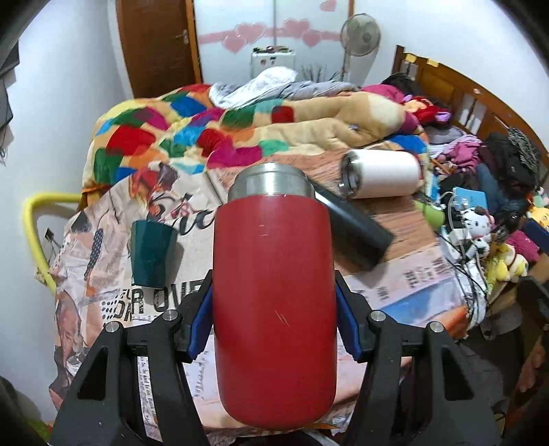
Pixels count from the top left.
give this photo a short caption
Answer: gripper holding a red bottle above a messy bed
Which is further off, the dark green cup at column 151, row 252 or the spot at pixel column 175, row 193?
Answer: spot at pixel column 175, row 193
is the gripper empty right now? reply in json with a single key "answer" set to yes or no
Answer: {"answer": "no"}
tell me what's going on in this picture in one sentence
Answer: a black gripper holds a red bottle-shaped object with a grey top over a bed, with a few other containers lying on a printed cloth and a colorful fluffy blanket behind them.
